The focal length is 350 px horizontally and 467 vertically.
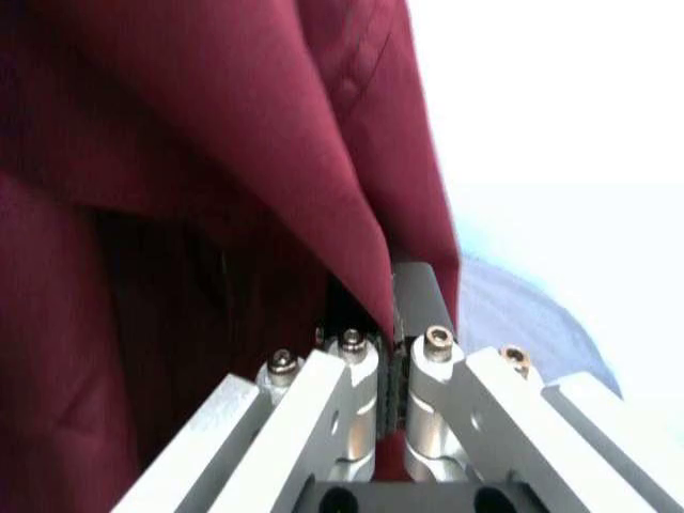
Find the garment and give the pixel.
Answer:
[363,258]

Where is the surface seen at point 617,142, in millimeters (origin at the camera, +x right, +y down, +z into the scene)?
(355, -111, 436)

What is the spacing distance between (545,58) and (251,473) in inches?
20.23

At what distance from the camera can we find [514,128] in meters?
0.469

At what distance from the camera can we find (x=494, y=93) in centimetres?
46.2

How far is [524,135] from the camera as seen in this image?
0.468 m

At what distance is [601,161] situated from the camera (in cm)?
44.8

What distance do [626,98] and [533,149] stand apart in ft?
0.349

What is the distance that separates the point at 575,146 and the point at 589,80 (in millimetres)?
62

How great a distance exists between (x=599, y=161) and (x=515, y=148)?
0.102m

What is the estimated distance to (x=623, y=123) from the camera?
42.9 cm

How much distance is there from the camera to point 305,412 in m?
0.069

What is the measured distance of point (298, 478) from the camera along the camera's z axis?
61mm

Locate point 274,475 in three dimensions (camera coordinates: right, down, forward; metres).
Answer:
(-0.011, 0.027, 0.058)

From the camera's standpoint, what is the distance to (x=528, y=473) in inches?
2.39
